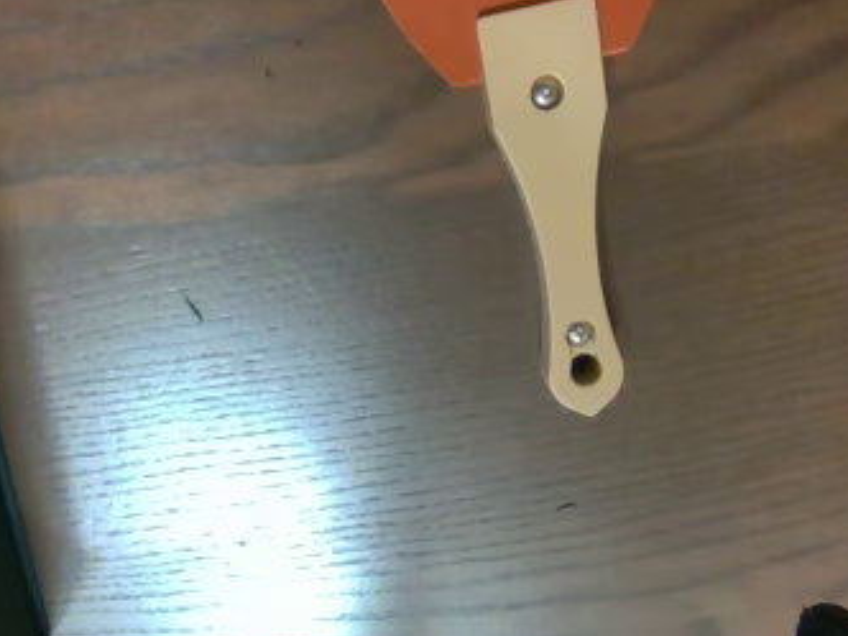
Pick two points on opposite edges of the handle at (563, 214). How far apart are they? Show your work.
Physical span ≈ 12.7 cm
Edges: (535, 5), (591, 415)
Span in pixels = √((591 − 535)² + (415 − 5)²) = 414 px
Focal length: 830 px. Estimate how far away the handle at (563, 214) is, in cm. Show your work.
Distance from the camera = focal length × physical span ÷ span in pixels = 830 × 12.7 ÷ 414 = 25.5 cm
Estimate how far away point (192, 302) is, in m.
0.275
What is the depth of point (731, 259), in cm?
27.4
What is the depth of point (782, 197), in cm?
26.7
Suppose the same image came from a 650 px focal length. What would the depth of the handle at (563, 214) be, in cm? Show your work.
Distance from the camera = focal length × physical span ÷ span in pixels = 650 × 12.7 ÷ 414 = 19.9 cm
